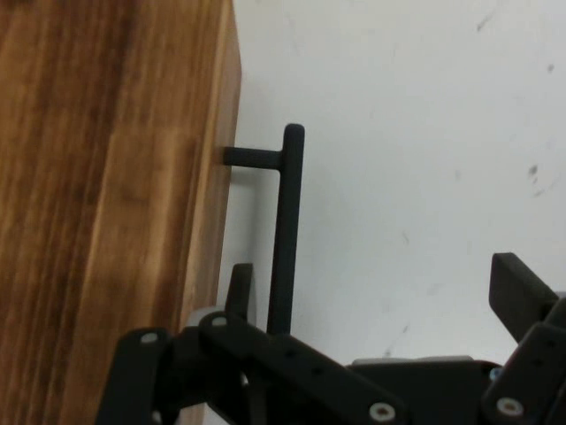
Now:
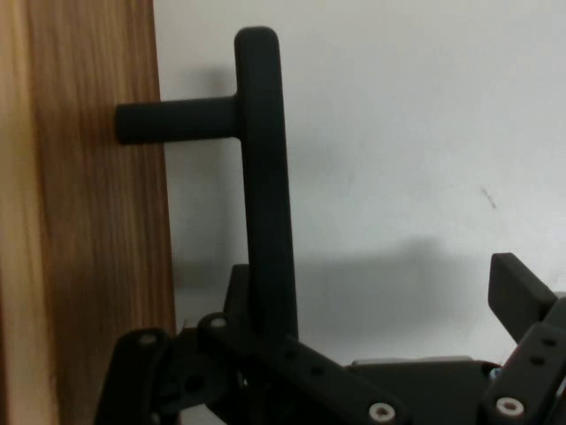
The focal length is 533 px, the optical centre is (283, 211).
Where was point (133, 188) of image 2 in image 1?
[221, 188]
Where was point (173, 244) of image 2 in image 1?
[223, 236]
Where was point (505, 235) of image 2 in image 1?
[407, 255]
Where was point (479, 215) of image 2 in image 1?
[394, 243]
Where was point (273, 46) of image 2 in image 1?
[303, 131]
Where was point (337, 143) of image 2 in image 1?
[322, 194]
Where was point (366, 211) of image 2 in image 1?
[334, 232]
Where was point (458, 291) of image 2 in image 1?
[380, 283]
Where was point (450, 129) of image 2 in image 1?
[383, 196]
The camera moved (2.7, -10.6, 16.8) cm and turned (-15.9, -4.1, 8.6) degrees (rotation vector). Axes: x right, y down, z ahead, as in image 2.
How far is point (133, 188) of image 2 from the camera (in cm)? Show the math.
Match in image 1: (221, 188)
Lens distortion: small
Without the rotation = (221, 188) rotated by (15.9, 4.1, -8.6) degrees = (243, 42)
Shift in y = 42 - 188 = -146 px
Pixels from centre = 42 - 211 = -169 px
Depth = (focal length * move down - pixels from centre * move ahead) / shift = (533 * (-10.6) - (-169) * 16.8) / (-146) = (-5649.8 - (-2839.2)) / (-146) = -2810.6 / (-146) = 19.3 cm
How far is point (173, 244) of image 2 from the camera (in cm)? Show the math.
Match in image 1: (223, 236)
Lens distortion: small
Without the rotation = (223, 236) rotated by (15.9, 4.1, -8.6) degrees = (254, 93)
Shift in y = 93 - 244 = -151 px
Pixels from centre = 93 - 211 = -118 px
Depth = (focal length * move down - pixels from centre * move ahead) / shift = (533 * (-10.6) - (-118) * 16.8) / (-151) = (-5649.8 - (-1982.4)) / (-151) = -3667.4 / (-151) = 24.3 cm
